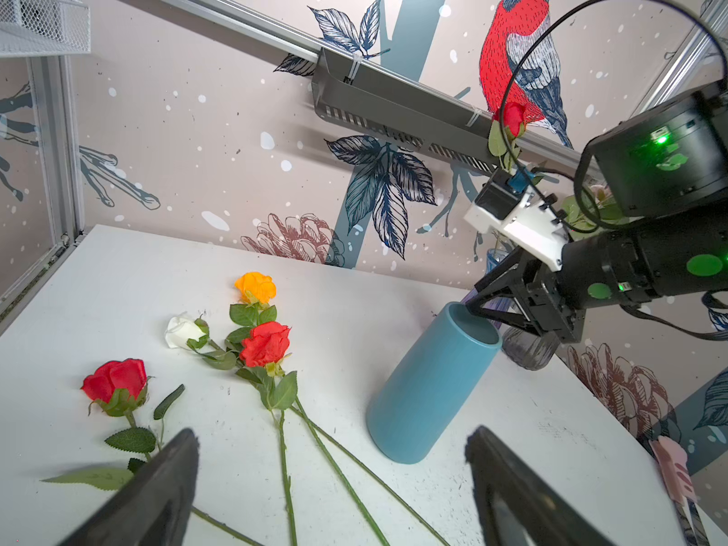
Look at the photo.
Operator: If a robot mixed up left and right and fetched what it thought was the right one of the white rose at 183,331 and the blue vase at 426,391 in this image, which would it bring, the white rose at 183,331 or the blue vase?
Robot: The white rose.
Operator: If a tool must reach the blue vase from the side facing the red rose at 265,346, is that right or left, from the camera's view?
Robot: Left.
